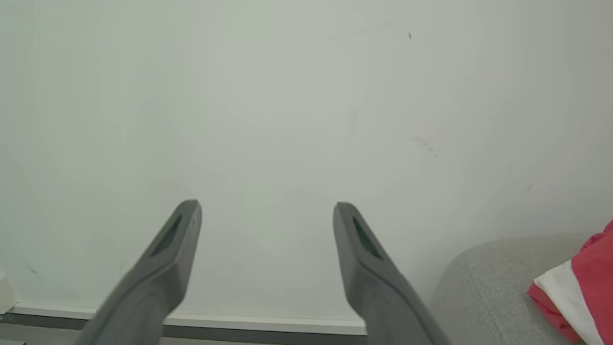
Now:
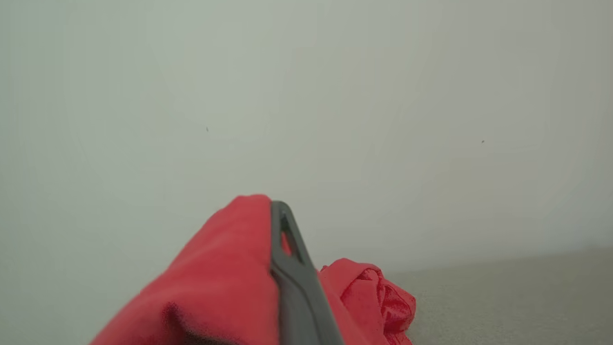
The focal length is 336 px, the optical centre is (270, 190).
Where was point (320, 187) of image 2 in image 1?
[558, 96]
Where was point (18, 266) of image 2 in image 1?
[198, 194]
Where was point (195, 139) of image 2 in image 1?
[388, 40]
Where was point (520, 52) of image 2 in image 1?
out of view
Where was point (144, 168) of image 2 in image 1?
[325, 83]
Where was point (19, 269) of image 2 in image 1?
[199, 196]
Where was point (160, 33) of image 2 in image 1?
out of view
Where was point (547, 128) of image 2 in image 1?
out of view
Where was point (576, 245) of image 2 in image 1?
out of view
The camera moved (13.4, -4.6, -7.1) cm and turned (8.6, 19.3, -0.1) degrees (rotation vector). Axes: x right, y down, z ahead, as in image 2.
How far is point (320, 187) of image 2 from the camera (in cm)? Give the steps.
In image 1: (558, 96)
Lens distortion: too large to triangulate
Depth: about 65.7 cm
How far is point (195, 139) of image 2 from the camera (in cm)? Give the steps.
In image 1: (388, 40)
Lens distortion: small
Without the rotation = (388, 40) rotated by (-8.6, -19.3, 0.1) degrees = (267, 104)
Shift in x = 267 - 195 = 72 px
Pixels from centre = 267 - 270 = -3 px
Depth = (focal length * move right - pixels from centre * move ahead) / shift = (336 * 13.4 - (-3) * (-7.1)) / 72 = (4502.4 - 21.3) / 72 = 4481.1 / 72 = 62.2 cm
